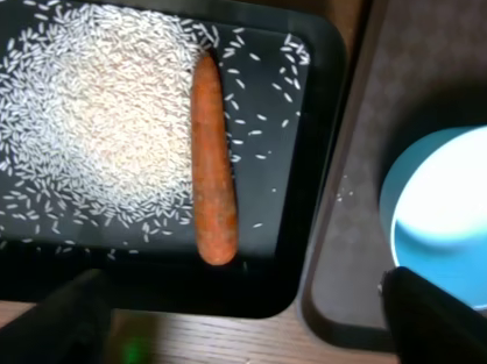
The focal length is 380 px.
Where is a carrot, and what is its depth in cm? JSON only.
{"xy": [216, 222], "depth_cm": 23.2}
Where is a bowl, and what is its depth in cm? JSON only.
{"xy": [480, 202], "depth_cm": 26.7}
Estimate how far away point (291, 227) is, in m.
0.259
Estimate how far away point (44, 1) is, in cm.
21.5
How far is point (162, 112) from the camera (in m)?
0.234
